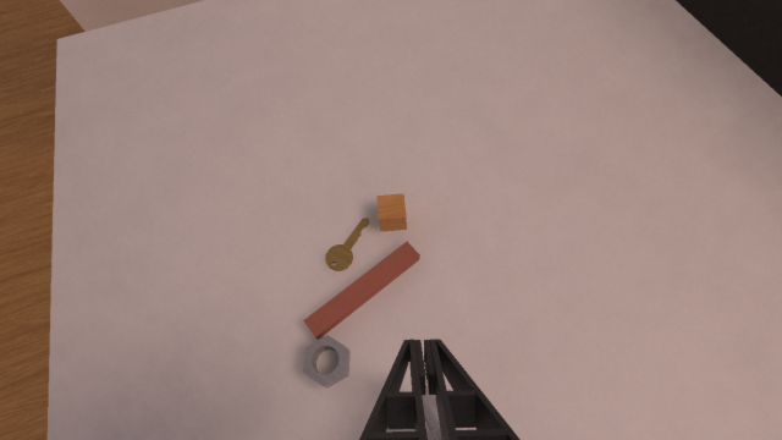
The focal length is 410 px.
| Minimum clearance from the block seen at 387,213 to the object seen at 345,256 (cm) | 1.0 cm |
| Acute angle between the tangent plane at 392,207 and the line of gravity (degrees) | 90 degrees |
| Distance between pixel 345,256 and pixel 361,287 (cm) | 3.6 cm |
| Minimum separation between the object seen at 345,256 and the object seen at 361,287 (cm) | 1.7 cm |
